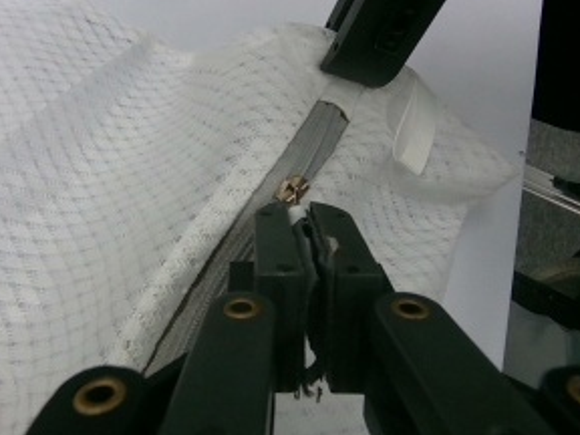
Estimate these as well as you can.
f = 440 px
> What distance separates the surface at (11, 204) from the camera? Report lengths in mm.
149 mm
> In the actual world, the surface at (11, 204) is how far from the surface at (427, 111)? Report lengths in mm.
155 mm
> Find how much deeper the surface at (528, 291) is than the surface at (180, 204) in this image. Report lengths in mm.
238 mm
